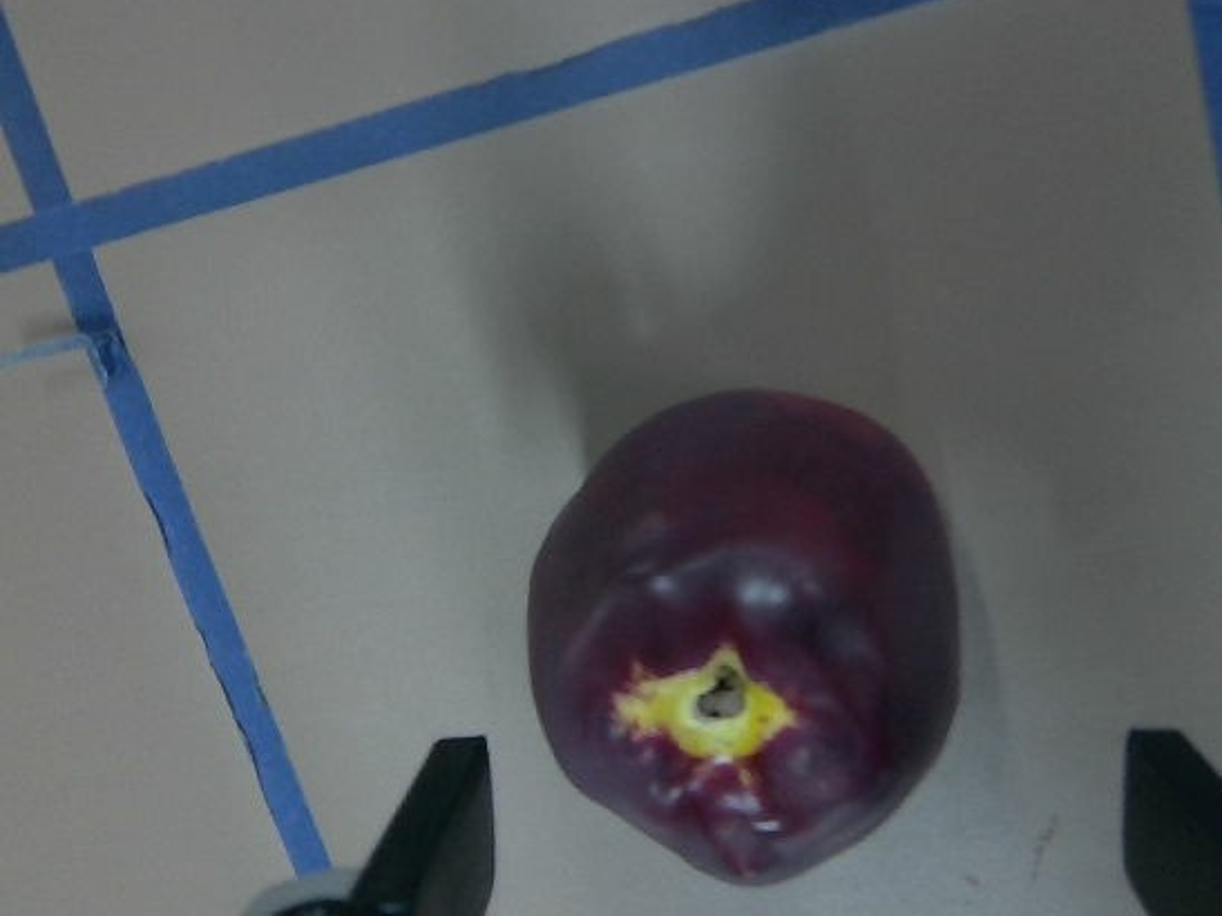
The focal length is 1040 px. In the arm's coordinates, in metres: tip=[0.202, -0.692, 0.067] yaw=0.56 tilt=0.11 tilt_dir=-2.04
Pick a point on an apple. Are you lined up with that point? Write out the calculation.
Apple: pixel (751, 640)
Going straight down, the gripper lands at: (801, 752)
Offset right in the picture ≈ -0.007 m
Offset up in the picture ≈ 0.019 m
Picture right, in the arm's axes = (cos(yaw), sin(yaw)) = (cos(0.56), sin(0.56)) = (0.847, 0.531)
Picture up, in the arm's axes = (-sin(yaw), cos(yaw)) = (-0.531, 0.847)
Move = offset right * picture right + offset up * picture up = -0.007 * (0.847, 0.531) + 0.019 * (-0.531, 0.847) = (-0.016, 0.012) m
New position = tip + move = (0.202, -0.692) + (-0.016, 0.012) = (0.186, -0.680) m
Distance to move = sqrt((-0.016)^2 + 0.012^2) = 0.02000 m
Lined up (within 0.02 m)? 0.02000 >= 0.02, so no
